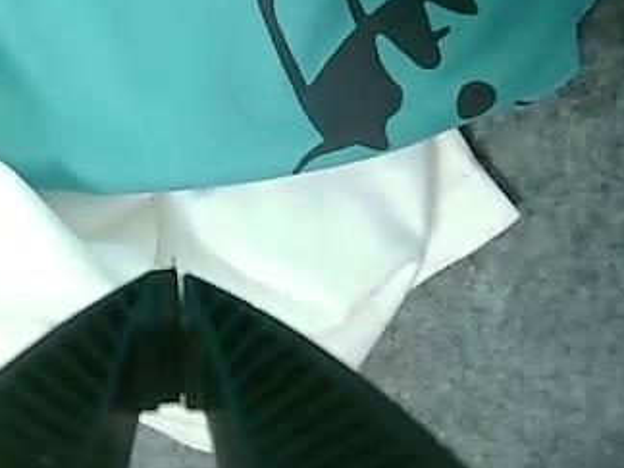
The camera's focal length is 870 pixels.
(1) In this photo, does point (468, 128) lie less than 0.1 m from the point the shot was taken from?
Solution: No
(2) How big is the depth gap between point (33, 79) and point (47, 349)? (Unit: m) Round it.
Solution: About 0.08 m
(3) What is the distance between the camera and point (0, 276)? (Unit: m) Round it.
Solution: About 0.19 m
(4) What distance separates point (324, 81) from the camera? (Unit: m) Round it.
Solution: About 0.20 m
(5) What's the depth of point (33, 143) in this frame? (Unit: m) Round it.
Solution: About 0.19 m
